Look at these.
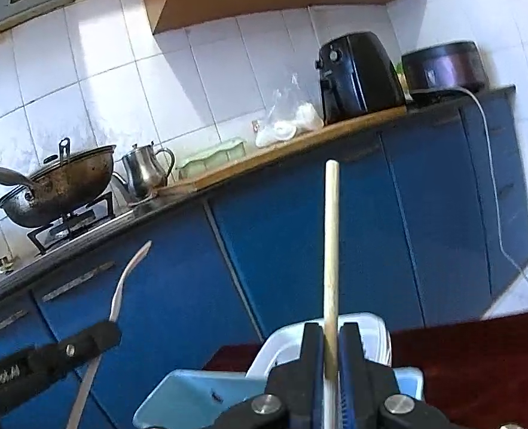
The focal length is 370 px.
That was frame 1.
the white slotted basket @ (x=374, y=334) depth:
31.7 cm.
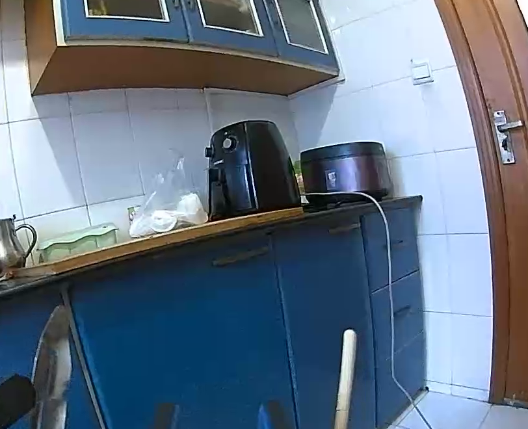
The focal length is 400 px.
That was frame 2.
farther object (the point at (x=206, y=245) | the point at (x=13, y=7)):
The point at (x=13, y=7).
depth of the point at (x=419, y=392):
139.0 cm.
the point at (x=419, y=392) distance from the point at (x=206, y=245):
115.1 cm.
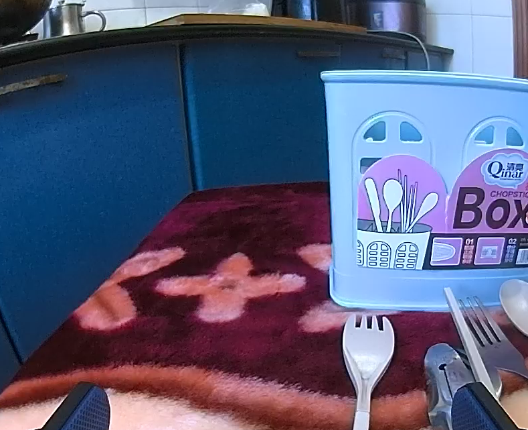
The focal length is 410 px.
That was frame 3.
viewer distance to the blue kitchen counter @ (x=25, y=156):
48.6 cm.
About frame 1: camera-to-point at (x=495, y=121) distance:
110.5 cm.
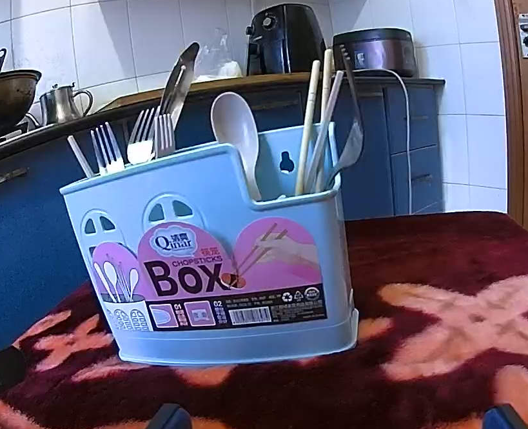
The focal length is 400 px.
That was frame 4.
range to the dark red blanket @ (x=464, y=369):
18.2 cm.
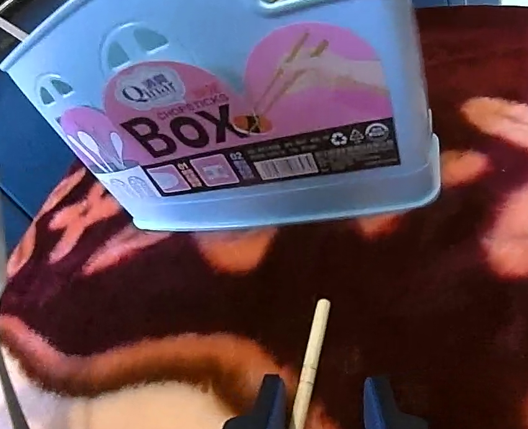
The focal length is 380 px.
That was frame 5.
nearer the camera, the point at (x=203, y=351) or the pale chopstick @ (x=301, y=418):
The pale chopstick @ (x=301, y=418).
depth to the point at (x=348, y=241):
15.6 cm.
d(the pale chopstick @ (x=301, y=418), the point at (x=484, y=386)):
6.0 cm.
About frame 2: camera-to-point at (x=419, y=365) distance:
138.0 cm.
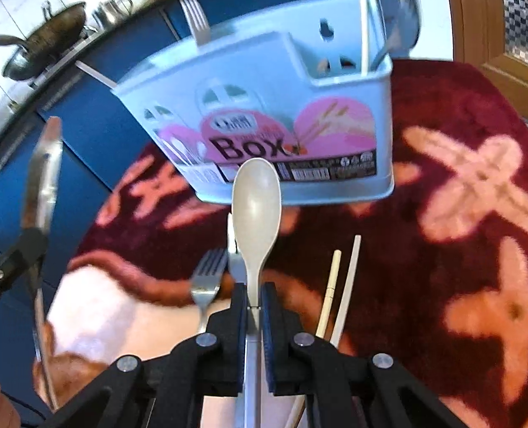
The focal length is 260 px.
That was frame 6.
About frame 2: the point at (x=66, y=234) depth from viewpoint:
100.9 cm.
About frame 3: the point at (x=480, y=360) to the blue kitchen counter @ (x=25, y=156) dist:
54.9 cm.
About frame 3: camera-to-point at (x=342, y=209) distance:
23.5 cm.
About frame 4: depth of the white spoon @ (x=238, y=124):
26.4 cm.
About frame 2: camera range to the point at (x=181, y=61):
114.6 cm.
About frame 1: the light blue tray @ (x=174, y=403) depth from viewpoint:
25.1 cm.
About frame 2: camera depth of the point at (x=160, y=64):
112.7 cm.
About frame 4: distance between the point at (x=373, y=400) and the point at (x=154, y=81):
128.6 cm.
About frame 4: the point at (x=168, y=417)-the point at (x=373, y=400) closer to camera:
The point at (x=168, y=417).
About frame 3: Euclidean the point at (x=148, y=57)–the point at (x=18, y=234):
32.3 cm.
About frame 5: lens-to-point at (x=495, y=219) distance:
13.7 cm.
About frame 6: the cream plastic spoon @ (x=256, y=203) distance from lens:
13.0 cm.
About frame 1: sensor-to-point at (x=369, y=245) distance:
86.7 cm.
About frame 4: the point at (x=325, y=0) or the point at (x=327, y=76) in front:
The point at (x=327, y=76).
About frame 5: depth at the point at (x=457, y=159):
16.9 cm.
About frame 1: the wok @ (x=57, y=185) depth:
68.6 cm.
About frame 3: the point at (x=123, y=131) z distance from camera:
59.1 cm.
